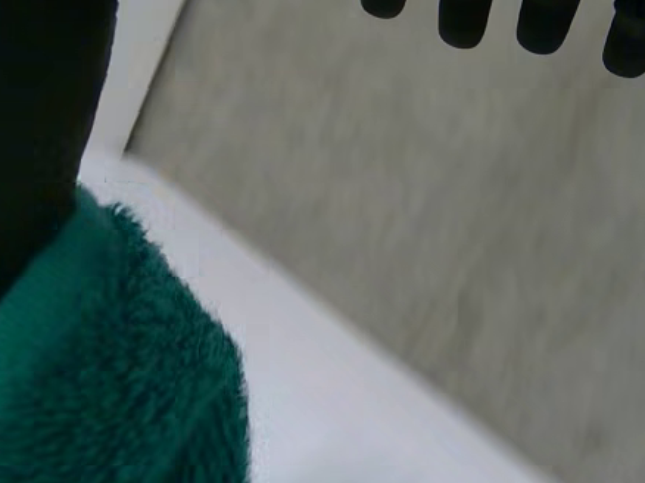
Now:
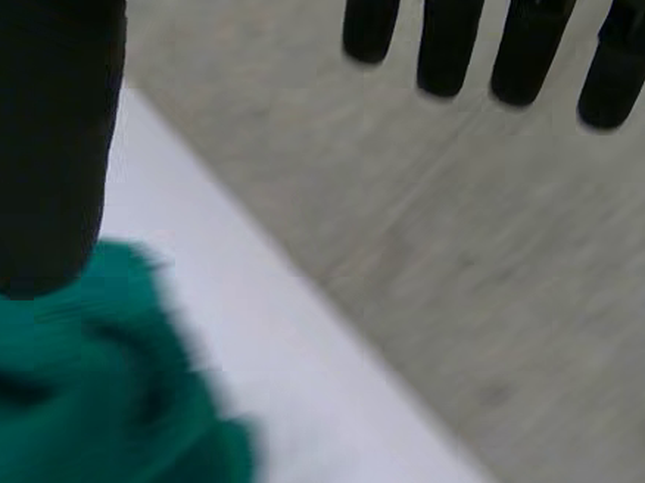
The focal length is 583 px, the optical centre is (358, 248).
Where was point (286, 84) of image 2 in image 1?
[336, 179]
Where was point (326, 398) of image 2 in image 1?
[432, 475]
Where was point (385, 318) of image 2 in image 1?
[470, 381]
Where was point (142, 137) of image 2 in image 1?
[218, 254]
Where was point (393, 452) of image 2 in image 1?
out of view
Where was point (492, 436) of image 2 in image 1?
[599, 480]
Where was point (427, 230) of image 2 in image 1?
[494, 291]
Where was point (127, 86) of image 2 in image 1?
[194, 206]
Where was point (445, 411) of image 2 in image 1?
[547, 462]
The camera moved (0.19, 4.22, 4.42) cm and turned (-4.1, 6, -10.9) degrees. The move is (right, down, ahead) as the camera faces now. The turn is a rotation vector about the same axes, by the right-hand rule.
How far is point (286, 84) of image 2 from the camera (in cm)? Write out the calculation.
Match in image 1: (336, 179)
Lens distortion: small
With the camera's turn undone = (336, 179) rotated by (4.1, -6, 10.9) degrees = (292, 127)
Disparity in y = 127 − 84 = 43 px
Pixels from centre = 127 − 248 = -121 px
Depth = (focal length × move down − pixels from centre × move ahead) ÷ disparity = (583 × 4.22 − (-121) × 4.42) ÷ 43 = (2460.26 − (-534.82)) ÷ 43 = 2995.08 ÷ 43 = 69.7 cm
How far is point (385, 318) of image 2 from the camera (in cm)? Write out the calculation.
Match in image 1: (470, 381)
Lens distortion: small
With the camera's turn undone = (470, 381) rotated by (4.1, -6, 10.9) degrees = (385, 349)
Disparity in y = 349 − 318 = 31 px
Pixels from centre = 349 − 248 = 101 px
Depth = (focal length × move down − pixels from centre × move ahead) ÷ disparity = (583 × 4.22 − 101 × 4.42) ÷ 31 = (2460.26 − 446.42) ÷ 31 = 2013.84 ÷ 31 = 65.0 cm
